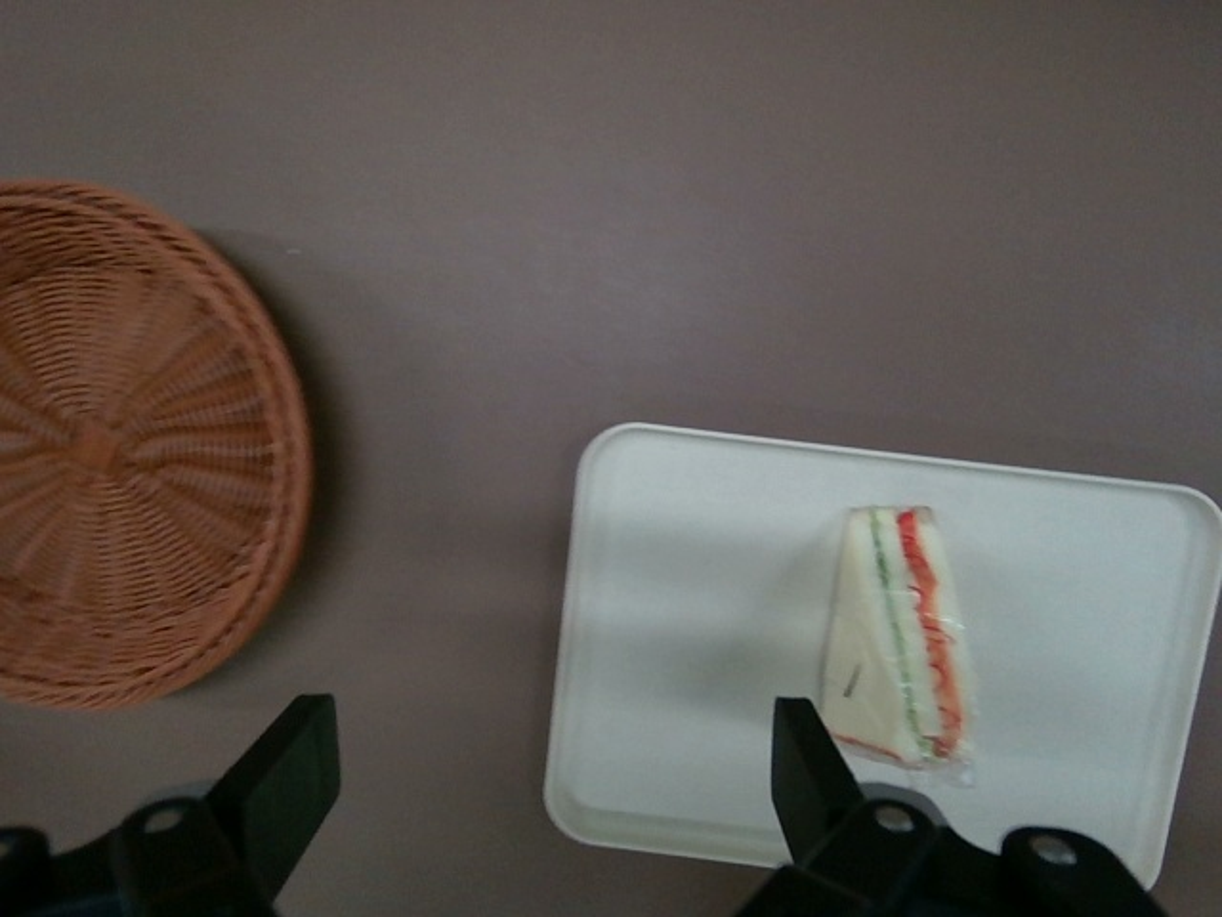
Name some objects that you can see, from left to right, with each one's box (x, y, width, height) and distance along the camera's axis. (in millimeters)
brown wicker basket: [0, 181, 311, 528]; 442 mm
white plastic tray: [544, 424, 678, 461]; 446 mm
wrapped sandwich: [821, 506, 153, 264]; 400 mm

